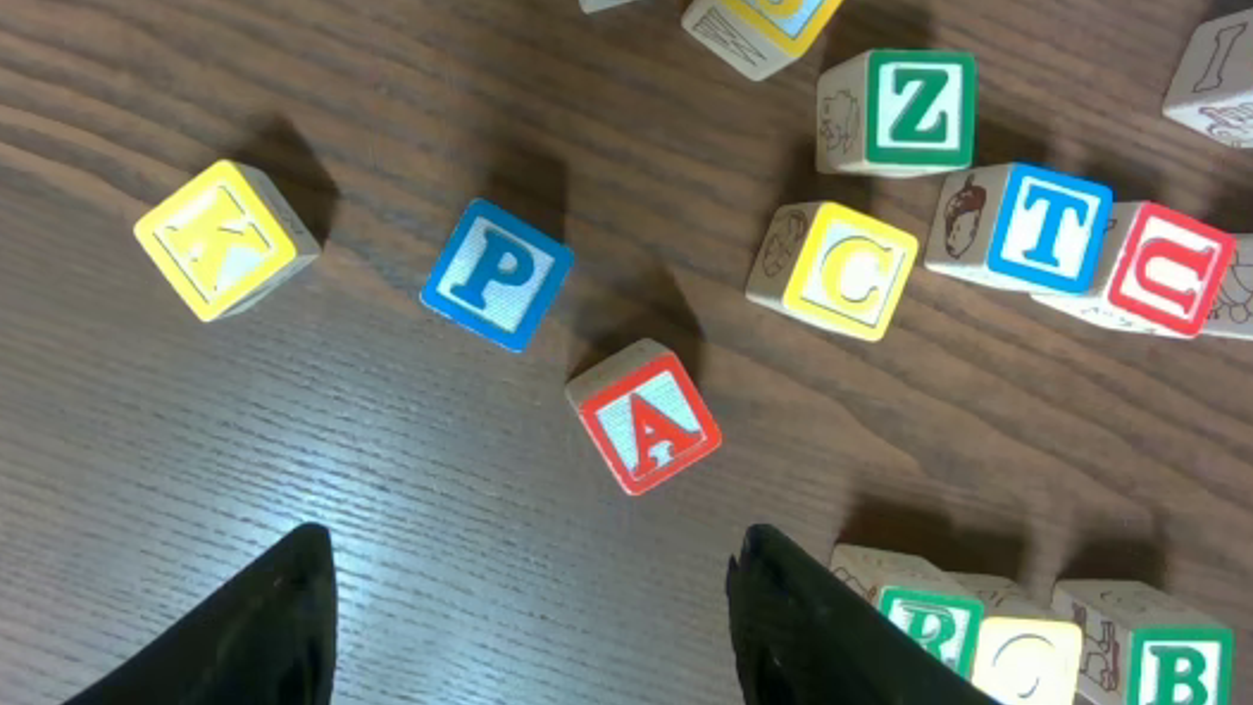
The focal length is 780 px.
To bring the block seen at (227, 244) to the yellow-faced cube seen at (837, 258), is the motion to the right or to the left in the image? Right.
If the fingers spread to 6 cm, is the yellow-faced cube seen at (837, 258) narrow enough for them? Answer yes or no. Yes.
